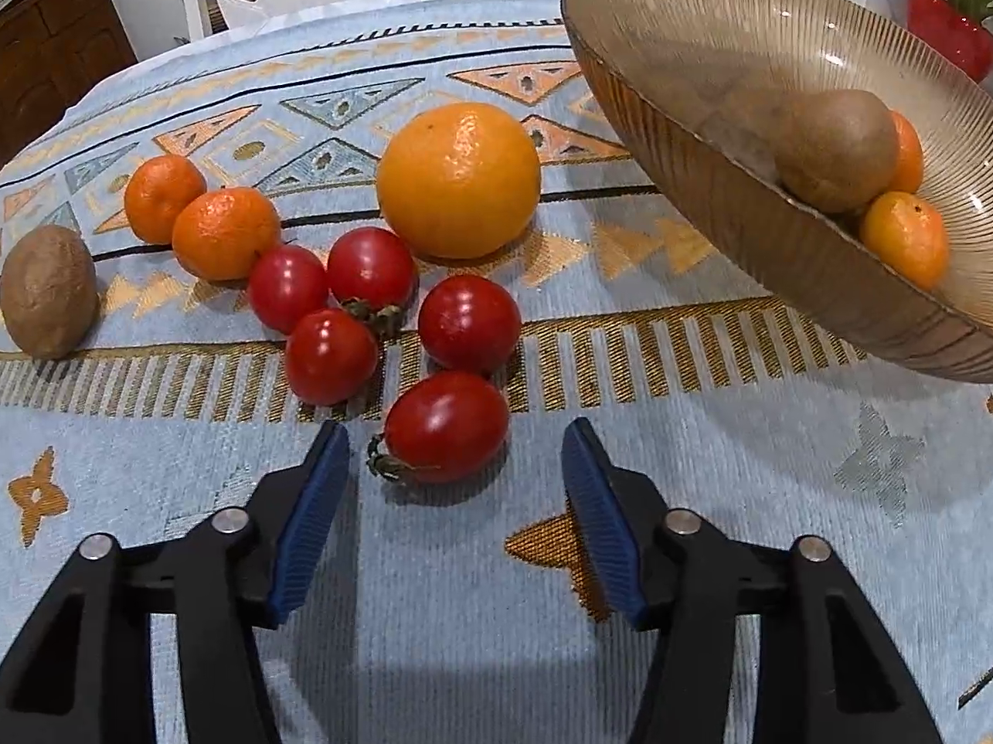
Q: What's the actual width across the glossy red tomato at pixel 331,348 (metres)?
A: About 0.025m
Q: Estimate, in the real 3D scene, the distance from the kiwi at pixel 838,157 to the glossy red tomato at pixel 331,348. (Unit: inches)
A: About 7.7in
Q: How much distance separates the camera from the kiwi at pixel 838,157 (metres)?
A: About 0.133m
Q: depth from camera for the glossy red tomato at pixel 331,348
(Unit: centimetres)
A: About 12.7cm
